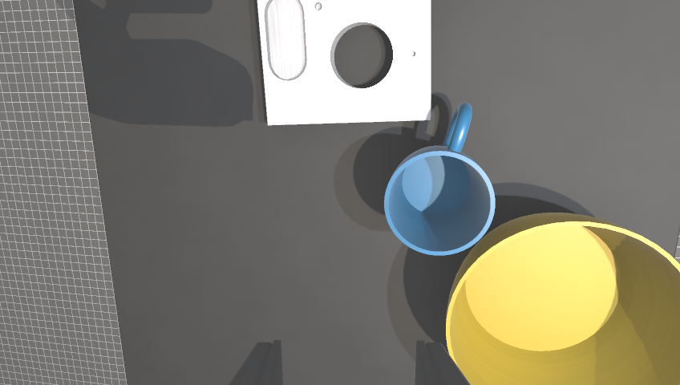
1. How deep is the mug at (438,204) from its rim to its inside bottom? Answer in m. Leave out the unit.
0.072
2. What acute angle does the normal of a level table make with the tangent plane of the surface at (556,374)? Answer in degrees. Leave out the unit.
17
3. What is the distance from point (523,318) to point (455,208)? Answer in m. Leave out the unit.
0.120
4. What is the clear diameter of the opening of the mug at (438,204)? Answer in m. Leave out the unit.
0.072
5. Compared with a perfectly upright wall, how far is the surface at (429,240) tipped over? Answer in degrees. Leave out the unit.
3
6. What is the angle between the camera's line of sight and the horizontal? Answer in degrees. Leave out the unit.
72
